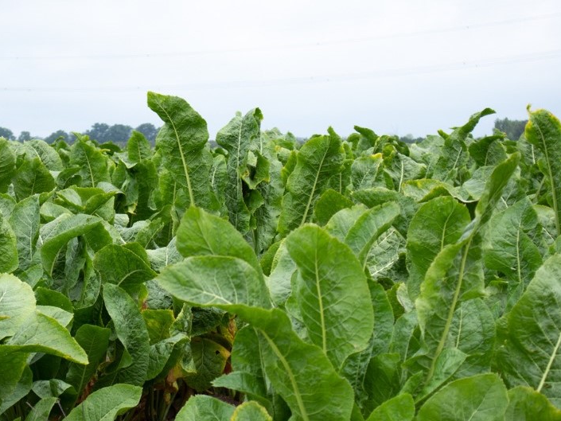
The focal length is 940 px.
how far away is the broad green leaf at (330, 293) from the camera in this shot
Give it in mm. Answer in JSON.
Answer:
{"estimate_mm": 1763}
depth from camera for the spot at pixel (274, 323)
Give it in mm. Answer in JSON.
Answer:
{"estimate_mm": 1658}
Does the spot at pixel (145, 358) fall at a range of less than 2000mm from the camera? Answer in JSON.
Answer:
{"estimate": false}
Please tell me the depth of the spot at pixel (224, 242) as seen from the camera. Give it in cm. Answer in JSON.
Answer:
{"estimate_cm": 181.4}
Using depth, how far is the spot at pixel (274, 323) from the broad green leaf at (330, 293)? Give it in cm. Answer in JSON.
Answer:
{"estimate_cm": 15.9}
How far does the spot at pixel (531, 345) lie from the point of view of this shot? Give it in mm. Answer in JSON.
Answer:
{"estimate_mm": 1898}
